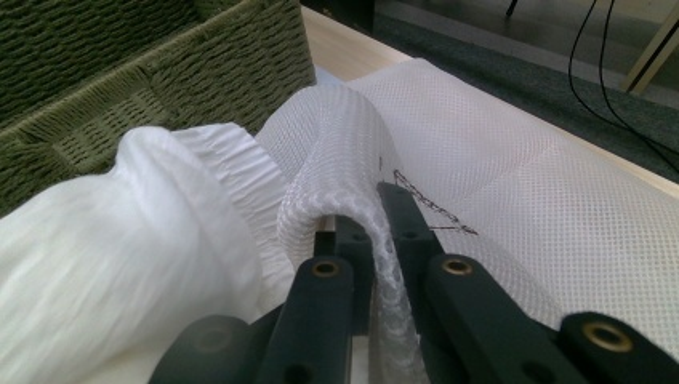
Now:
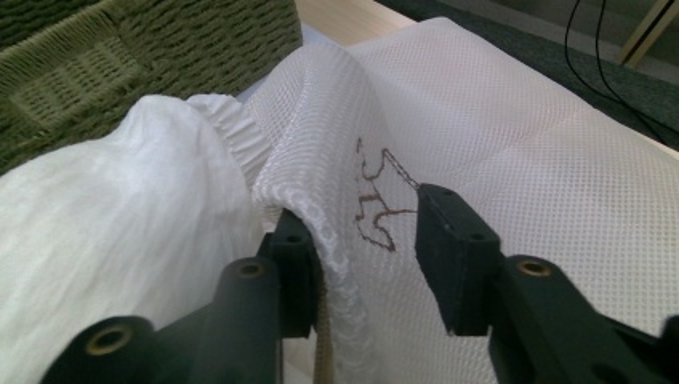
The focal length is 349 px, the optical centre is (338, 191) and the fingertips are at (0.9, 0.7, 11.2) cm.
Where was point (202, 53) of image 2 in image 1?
[224, 98]
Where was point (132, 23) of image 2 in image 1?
[163, 75]
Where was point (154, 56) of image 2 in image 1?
[181, 103]
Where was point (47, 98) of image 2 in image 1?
[82, 144]
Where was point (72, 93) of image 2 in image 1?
[106, 139]
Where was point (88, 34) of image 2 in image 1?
[124, 87]
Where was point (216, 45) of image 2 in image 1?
[237, 91]
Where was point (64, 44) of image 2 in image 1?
[103, 96]
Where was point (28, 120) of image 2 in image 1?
[66, 165]
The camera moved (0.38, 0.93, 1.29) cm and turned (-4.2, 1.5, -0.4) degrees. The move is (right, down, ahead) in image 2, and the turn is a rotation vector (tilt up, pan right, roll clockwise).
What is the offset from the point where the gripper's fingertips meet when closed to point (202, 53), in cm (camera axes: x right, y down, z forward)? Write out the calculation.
Same point in image 1: (224, 98)
Lens distortion: small, but the shift is too small to rely on once the turn is undone
Estimated depth ≈ 29.2 cm
Right of the camera = (x - centre x) · depth / focal length = (202 - 338) · 29.2 / 349 = -11.4 cm
Down from the camera = (y - centre y) · depth / focal length = (53 - 191) · 29.2 / 349 = -11.5 cm
Offset = (right, down, depth) - fingertips = (-11.4, -11.5, 29.2) - (0.9, 0.7, 11.2) = (-12.3, -12.2, 18.0) cm
Between the fingers? no
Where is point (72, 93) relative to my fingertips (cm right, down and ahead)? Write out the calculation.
Same point in image 1: (106, 139)
Lens distortion: small
Without the rotation = (106, 139) rotated by (4.2, -1.5, 0.4) degrees = (90, 110)
Disparity in x = 90 - 72 = 18 px
Pixels from centre = 90 - 338 = -248 px
Depth = (focal length · move right - pixels from centre · move ahead) / disparity = (349 · 0.38 - (-248) · 1.29) / 18 = (132.62 - (-319.92)) / 18 = 452.54 / 18 = 25.1 cm
Right of the camera ≈ -19.3 cm
Down from the camera ≈ -7.2 cm
Offset = (right, down, depth) - fingertips = (-19.3, -7.2, 25.1) - (0.9, 0.7, 11.2) = (-20.2, -7.9, 13.9) cm
Between the fingers? no
